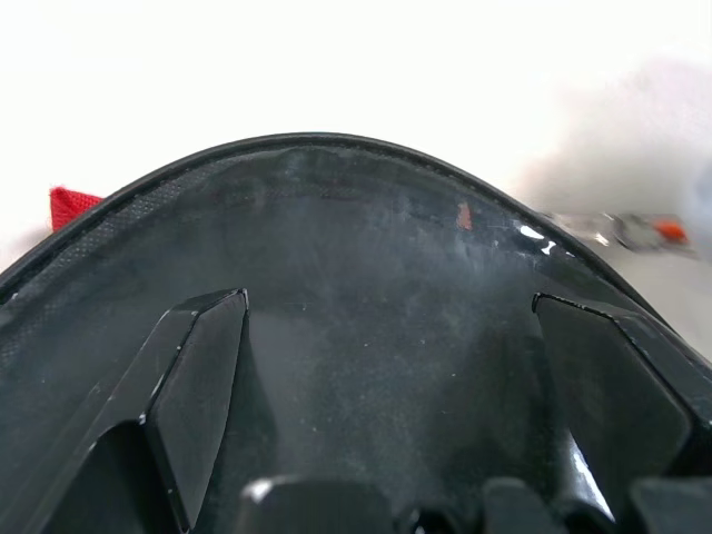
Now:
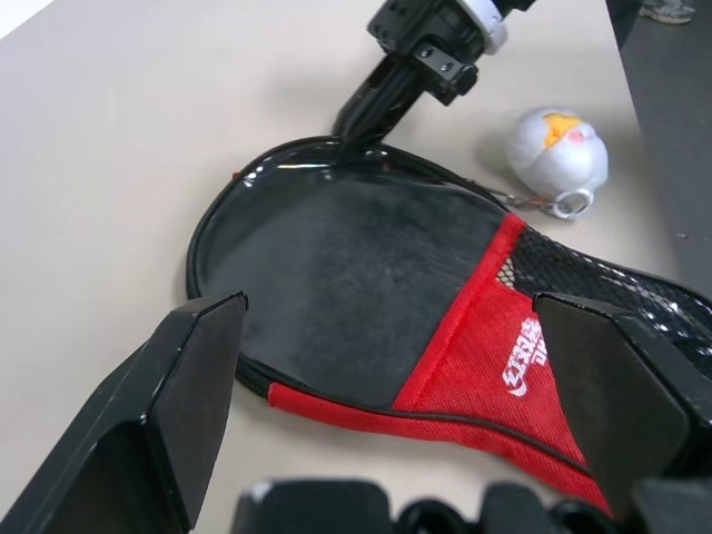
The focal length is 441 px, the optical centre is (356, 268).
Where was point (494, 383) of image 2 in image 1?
out of view
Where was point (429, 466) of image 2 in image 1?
out of view
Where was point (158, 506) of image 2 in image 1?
on the gripper
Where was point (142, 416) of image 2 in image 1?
on the gripper
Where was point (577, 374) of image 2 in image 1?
on the gripper
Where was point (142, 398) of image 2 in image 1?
on the gripper
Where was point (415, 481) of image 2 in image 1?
out of view
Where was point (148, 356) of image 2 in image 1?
on the gripper
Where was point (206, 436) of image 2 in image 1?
on the gripper
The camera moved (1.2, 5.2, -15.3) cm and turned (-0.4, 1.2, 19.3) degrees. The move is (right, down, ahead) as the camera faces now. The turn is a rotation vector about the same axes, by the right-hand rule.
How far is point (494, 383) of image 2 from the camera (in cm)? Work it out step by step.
Same point in image 1: out of view, so can't triangulate
Depth ~ 18.6 cm
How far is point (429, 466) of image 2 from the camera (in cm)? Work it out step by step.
Same point in image 1: out of view, so can't triangulate
Depth ~ 17.9 cm
